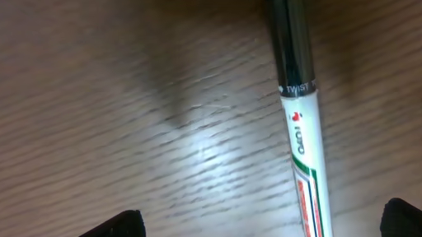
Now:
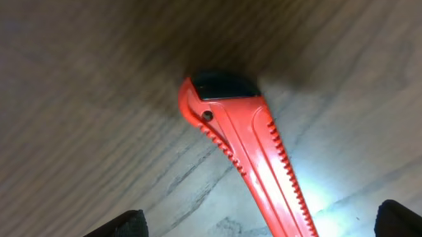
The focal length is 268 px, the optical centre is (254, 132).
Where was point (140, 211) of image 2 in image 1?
on the gripper
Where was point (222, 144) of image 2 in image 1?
out of view
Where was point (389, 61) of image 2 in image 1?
out of view
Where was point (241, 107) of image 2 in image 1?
out of view
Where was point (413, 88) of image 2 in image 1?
out of view
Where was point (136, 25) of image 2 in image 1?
out of view
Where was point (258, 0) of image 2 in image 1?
out of view
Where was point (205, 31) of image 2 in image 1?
out of view
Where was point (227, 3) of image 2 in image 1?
out of view
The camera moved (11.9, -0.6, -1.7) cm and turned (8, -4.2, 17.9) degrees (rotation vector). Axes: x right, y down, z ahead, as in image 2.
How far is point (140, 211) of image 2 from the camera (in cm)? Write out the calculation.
Same point in image 1: it moves with the camera, so can't triangulate
Estimated depth ~ 9.4 cm
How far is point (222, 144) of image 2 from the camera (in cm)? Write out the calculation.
Same point in image 1: out of view, so can't triangulate
Estimated depth ~ 12.9 cm
